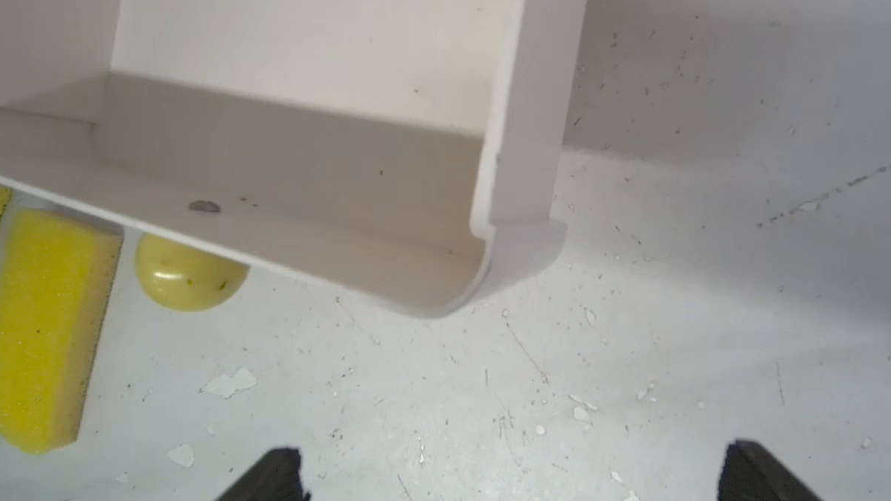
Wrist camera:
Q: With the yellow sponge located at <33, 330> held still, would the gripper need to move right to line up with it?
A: no
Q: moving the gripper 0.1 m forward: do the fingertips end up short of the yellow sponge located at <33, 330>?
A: yes
